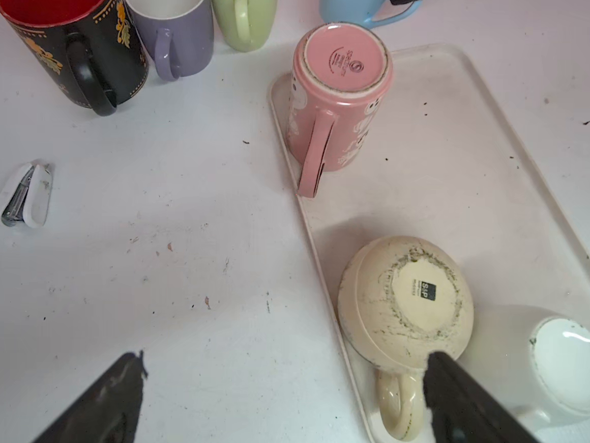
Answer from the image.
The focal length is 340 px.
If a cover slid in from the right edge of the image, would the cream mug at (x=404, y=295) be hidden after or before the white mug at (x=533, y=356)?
after
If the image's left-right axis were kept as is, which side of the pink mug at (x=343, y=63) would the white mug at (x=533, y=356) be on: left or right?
right
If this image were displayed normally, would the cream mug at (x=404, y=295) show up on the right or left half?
right
